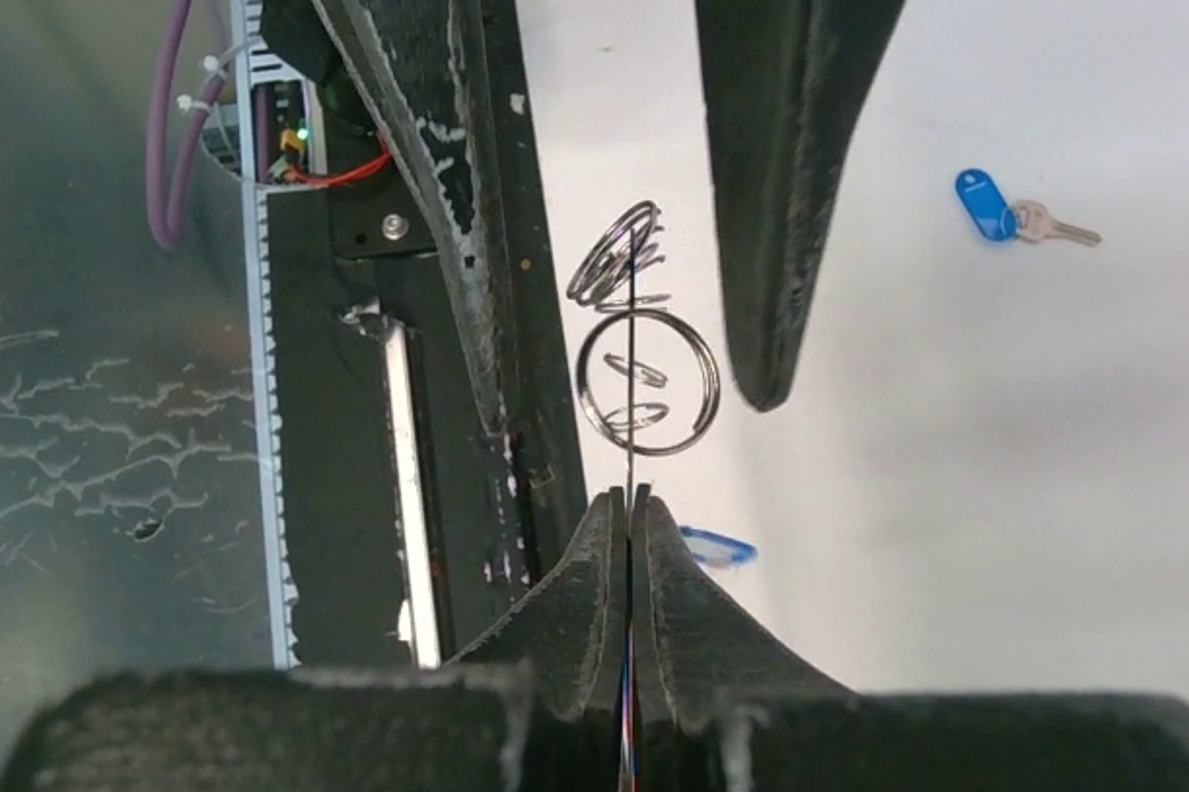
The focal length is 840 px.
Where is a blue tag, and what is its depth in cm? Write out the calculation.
Pixel: (983, 199)
Opposite edges: (964, 169), (1006, 239)
Apparent span = sqrt((1006 - 964)^2 + (239 - 169)^2) = 82 px
Real span ≈ 4.8 cm
Distance from the camera = focal length * real span / apparent span = 840 * 4.8 / 82 = 49.2 cm
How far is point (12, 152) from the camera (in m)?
0.461
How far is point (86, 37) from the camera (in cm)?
48.1
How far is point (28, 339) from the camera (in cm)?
43.7
